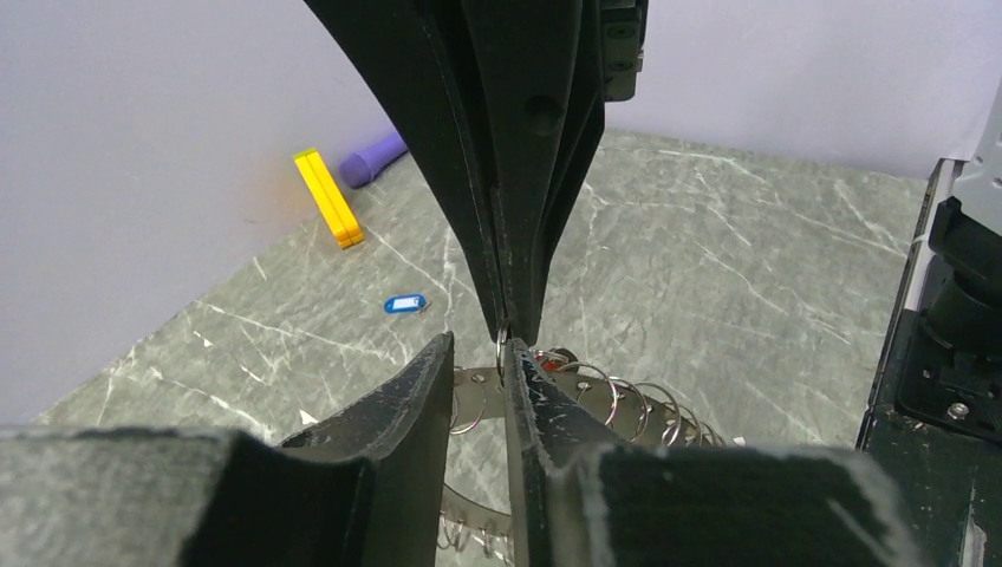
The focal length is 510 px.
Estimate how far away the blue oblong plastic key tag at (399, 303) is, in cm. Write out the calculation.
Physical span ≈ 4.8 cm
Edge pixels: (384, 305), (425, 301)
Span in pixels = √((425 − 384)² + (305 − 301)²) = 41 px
Distance from the camera = focal length × physical span / span in pixels = 510 × 4.8 / 41 = 59.7 cm
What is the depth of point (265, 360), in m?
0.556
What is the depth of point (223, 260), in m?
0.673
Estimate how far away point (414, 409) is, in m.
0.091
